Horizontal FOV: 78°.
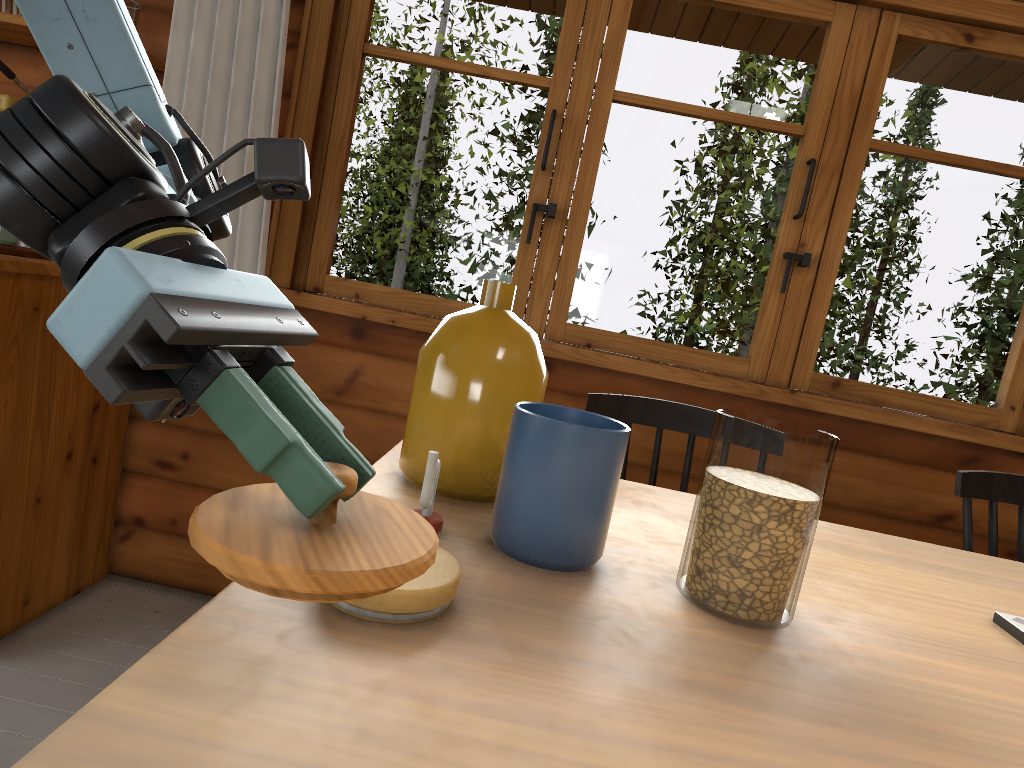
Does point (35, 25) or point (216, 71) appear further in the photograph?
point (216, 71)

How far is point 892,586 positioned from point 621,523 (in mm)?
303

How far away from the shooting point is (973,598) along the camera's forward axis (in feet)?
2.35

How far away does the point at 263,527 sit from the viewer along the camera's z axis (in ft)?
0.92

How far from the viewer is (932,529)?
1.71 metres

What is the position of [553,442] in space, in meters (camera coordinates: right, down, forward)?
(0.035, 0.050, 0.538)

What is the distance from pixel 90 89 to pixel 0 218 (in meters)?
0.29

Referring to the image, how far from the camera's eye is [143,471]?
1.81 m

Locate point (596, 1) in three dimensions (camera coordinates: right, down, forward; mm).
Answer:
(216, -979, 1618)

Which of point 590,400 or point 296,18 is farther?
point 296,18

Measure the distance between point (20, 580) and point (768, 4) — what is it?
90.67 inches

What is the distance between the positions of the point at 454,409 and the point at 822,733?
0.43m

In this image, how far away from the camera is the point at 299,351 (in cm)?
174.1

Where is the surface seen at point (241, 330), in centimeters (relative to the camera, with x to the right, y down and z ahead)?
(-12.4, -2.4, 28.9)

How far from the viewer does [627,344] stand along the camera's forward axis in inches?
66.75

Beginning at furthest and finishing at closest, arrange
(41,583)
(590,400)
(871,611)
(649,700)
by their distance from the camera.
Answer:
1. (41,583)
2. (590,400)
3. (871,611)
4. (649,700)

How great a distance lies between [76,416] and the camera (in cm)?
157.0

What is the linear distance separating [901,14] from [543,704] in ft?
6.25

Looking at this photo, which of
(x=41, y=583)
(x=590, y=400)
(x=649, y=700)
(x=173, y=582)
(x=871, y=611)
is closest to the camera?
(x=649, y=700)

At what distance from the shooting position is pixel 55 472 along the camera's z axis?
5.044 ft

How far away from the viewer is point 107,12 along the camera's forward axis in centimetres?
49.3

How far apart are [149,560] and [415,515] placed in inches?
72.27

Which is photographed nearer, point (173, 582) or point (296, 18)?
point (296, 18)
